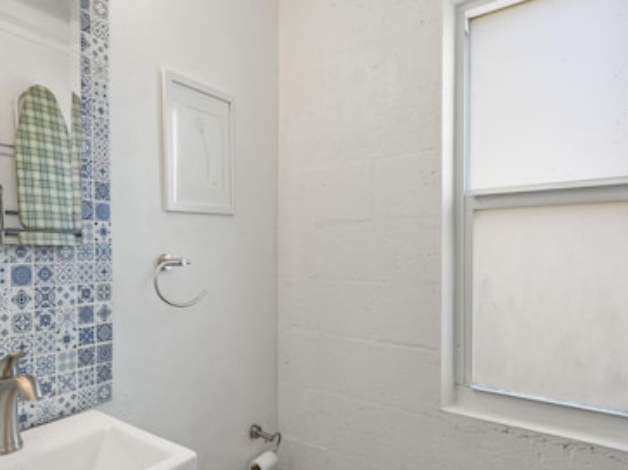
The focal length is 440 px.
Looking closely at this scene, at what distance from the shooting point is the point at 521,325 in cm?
150

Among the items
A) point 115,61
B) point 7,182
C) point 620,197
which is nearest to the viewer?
point 7,182

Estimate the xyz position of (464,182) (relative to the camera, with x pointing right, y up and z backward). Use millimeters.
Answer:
(475, 171, -1597)

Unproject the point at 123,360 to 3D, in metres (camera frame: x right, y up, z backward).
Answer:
(-0.53, -0.35, -1.12)

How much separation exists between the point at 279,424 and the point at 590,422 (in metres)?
1.00

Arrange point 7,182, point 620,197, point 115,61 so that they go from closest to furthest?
point 7,182, point 115,61, point 620,197

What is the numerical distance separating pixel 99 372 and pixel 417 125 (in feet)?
4.07

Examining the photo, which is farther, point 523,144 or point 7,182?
point 523,144

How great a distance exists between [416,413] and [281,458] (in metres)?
0.61

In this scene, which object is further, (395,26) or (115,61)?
(395,26)

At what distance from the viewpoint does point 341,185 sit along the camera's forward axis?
166 centimetres

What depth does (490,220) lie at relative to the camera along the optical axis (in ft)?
5.15

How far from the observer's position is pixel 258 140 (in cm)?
169

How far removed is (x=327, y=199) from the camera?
5.53 ft

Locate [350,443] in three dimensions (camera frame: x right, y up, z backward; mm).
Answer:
(117, -760, -1613)

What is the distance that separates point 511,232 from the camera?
60.6 inches

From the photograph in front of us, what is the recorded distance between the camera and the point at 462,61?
1607 mm

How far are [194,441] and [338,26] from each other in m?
1.54

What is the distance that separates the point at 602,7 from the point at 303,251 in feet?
3.73

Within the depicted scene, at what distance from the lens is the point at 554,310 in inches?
57.9

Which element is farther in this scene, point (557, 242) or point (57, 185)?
point (557, 242)

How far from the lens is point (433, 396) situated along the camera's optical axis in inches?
58.4

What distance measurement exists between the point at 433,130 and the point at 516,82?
30 centimetres
